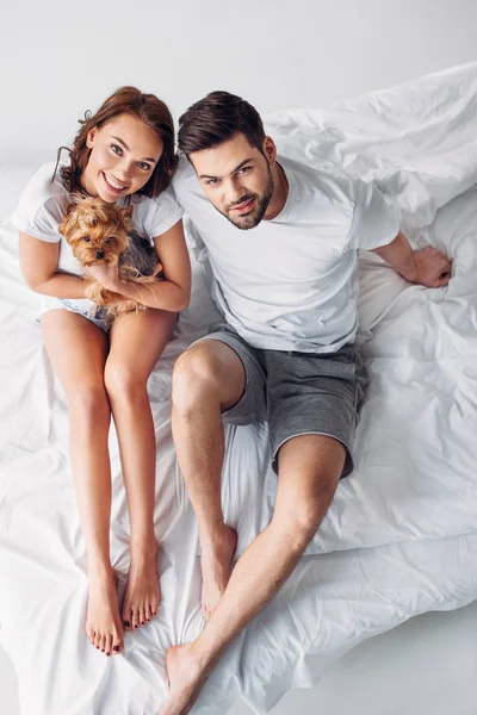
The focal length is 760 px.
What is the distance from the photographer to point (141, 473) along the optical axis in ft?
6.03

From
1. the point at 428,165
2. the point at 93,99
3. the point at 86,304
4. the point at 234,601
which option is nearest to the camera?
the point at 234,601

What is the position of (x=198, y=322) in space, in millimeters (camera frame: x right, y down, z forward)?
(-118, -104, 2244)

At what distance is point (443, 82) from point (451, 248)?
652 millimetres

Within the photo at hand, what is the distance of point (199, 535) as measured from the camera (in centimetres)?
182

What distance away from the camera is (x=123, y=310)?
6.57 feet

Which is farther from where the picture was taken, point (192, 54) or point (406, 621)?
point (192, 54)

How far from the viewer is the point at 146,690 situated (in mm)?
1679

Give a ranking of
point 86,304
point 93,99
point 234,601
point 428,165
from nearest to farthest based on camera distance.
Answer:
1. point 234,601
2. point 86,304
3. point 428,165
4. point 93,99

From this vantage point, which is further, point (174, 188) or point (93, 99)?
point (93, 99)

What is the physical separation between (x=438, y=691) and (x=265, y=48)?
8.62ft

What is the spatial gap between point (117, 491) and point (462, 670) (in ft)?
3.24

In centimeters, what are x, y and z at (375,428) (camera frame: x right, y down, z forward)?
(36, 19, 199)

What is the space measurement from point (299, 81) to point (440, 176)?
1178 mm

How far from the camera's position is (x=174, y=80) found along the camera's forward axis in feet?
10.7

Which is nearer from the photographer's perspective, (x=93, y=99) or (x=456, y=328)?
(x=456, y=328)

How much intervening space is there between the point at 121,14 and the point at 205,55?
16.6 inches

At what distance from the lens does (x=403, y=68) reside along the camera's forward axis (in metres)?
3.26

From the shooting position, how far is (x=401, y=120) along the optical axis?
2570 mm

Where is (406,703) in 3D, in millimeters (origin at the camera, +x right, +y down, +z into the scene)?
(422, 872, 1915)

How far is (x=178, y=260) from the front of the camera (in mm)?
1978

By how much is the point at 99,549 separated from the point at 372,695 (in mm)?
790

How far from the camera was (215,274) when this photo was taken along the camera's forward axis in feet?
6.90
